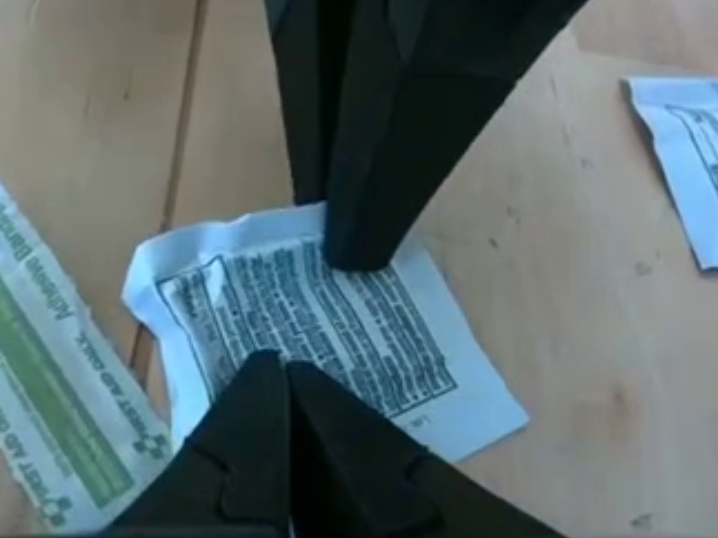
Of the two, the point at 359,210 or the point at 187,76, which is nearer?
the point at 359,210

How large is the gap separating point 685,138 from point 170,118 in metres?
0.110

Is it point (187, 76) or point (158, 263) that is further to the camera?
point (187, 76)

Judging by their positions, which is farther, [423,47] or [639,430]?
[639,430]

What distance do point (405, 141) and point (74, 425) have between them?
0.210 ft

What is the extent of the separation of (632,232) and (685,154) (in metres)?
0.027

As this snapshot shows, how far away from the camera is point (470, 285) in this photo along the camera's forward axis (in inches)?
5.27

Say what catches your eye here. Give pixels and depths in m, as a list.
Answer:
- green-striped bandage strip [25, 374]: 0.103 m
- white square packet [336, 321]: 0.120 m

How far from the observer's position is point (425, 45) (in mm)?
97

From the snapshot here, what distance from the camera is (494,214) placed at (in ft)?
0.474

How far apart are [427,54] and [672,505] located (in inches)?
3.11

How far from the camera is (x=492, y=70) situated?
0.107 m

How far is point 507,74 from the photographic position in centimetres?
11.0

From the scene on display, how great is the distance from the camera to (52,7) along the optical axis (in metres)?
0.145

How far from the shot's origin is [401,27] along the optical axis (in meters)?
0.097

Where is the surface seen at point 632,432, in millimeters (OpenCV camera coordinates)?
(43, 26, 126)

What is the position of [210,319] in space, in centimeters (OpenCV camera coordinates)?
(-2.4, 0.8, 11.3)

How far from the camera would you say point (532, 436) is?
12.1 centimetres
